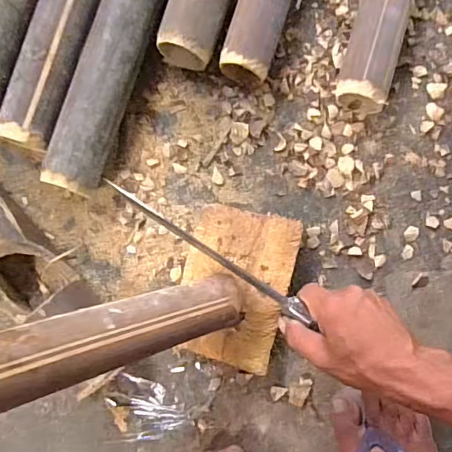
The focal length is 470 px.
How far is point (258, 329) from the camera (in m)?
0.510
